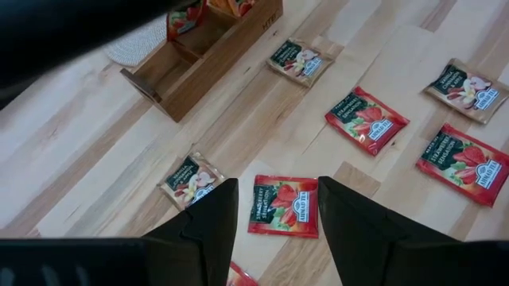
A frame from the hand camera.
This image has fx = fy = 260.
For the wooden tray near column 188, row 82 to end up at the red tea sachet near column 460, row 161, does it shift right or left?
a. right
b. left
a
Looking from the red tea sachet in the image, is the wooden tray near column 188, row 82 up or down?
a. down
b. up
b
